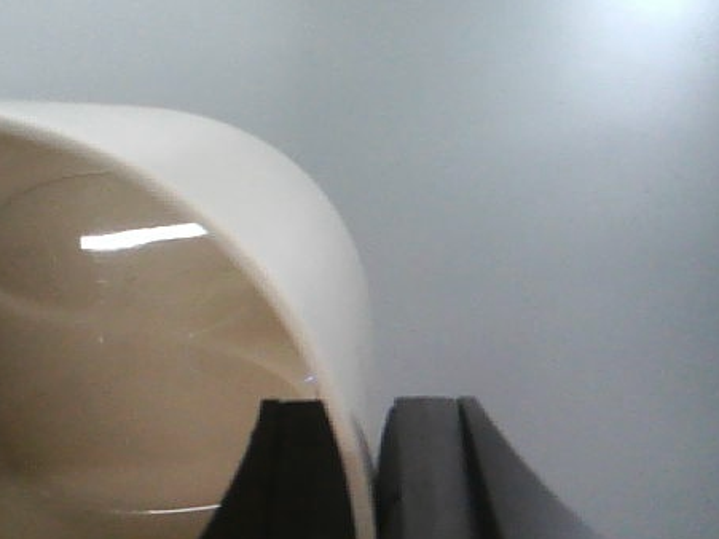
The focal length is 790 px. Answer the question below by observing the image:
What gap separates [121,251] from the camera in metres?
0.17

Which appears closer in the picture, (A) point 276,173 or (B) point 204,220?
(B) point 204,220

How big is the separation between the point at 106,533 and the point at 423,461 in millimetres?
117

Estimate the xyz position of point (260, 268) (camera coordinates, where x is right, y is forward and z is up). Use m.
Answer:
(-0.011, 0.089, 0.000)

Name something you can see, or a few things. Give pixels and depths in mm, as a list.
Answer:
- glossy cream-white plastic bin [99,365]: 178 mm

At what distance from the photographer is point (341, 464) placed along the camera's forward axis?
95mm

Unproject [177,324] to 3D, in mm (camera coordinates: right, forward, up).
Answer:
(-39, 172, -12)

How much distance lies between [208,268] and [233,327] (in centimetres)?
1.4

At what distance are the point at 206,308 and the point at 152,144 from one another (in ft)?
0.24

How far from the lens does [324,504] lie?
0.289 ft

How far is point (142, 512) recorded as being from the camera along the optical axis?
0.18 metres

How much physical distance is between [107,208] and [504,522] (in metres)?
0.11

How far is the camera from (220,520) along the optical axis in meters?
0.09

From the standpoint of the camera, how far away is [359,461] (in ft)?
0.29

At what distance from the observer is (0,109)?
0.11m

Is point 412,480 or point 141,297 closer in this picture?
point 412,480

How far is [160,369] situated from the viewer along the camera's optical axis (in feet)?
0.58
